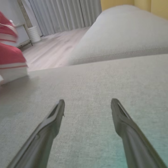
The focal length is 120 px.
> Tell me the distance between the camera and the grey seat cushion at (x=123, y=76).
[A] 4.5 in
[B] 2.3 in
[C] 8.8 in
[C] 8.8 in
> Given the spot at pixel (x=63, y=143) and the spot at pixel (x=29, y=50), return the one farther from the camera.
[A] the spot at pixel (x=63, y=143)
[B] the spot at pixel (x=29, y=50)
[B] the spot at pixel (x=29, y=50)
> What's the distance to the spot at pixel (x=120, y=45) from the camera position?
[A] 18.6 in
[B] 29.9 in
[A] 18.6 in
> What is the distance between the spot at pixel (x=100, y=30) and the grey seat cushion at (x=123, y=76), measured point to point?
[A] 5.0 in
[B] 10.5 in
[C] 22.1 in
[C] 22.1 in
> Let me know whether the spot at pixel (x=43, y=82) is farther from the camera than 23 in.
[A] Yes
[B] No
[B] No
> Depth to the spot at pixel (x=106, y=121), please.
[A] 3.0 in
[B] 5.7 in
[B] 5.7 in
